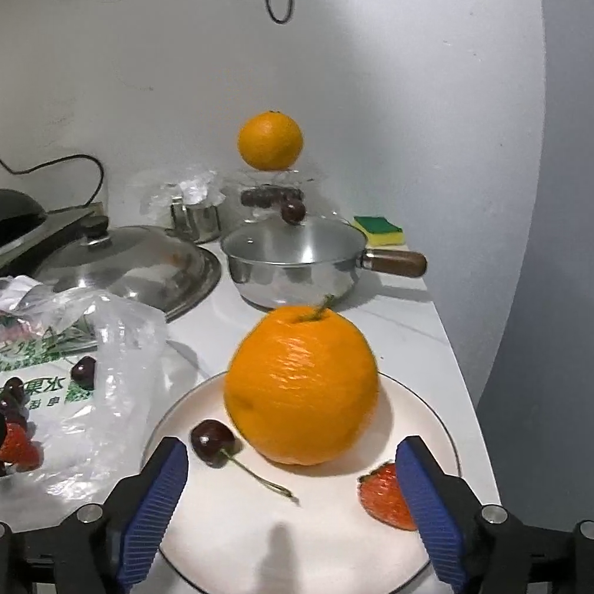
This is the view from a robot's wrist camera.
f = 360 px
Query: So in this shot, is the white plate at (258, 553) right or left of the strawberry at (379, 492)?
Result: left
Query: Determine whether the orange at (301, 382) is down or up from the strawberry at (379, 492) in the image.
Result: up
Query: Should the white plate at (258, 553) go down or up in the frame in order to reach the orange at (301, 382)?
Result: up
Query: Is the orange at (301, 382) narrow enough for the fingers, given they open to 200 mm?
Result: yes
